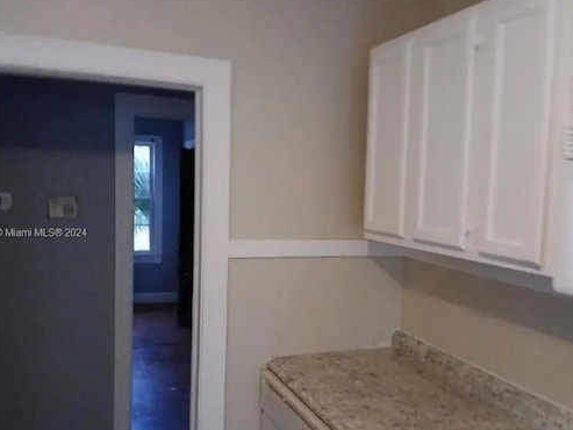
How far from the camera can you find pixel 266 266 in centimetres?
226

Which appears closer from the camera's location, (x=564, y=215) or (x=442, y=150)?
(x=564, y=215)

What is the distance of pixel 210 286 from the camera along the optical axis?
2.17 meters

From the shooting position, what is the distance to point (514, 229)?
1429mm

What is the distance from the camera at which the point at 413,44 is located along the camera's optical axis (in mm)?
1872

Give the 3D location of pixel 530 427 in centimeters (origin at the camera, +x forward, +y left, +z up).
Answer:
(172, -76, -66)

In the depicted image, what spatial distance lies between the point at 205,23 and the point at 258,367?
4.38ft

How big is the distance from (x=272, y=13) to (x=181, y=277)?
4534mm

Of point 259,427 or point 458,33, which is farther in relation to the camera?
point 259,427

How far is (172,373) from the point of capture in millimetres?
4935

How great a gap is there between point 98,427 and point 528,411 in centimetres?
255

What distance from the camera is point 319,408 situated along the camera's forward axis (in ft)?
5.96

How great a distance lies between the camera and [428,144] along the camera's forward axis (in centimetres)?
179

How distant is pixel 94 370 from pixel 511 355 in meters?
2.42

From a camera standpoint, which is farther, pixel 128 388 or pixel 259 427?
pixel 128 388

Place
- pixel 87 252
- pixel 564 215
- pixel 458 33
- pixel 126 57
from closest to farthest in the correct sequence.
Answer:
pixel 564 215, pixel 458 33, pixel 126 57, pixel 87 252

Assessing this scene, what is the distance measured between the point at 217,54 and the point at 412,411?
1444 mm

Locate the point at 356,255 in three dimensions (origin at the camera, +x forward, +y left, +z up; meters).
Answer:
(2.39, -0.30, -0.17)

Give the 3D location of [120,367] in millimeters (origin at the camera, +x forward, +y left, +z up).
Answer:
(3364, 978, -902)

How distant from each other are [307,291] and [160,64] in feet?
3.40

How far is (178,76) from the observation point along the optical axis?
82.1 inches

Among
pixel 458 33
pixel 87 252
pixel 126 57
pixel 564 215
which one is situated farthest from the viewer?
pixel 87 252

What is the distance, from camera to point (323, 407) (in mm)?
1811
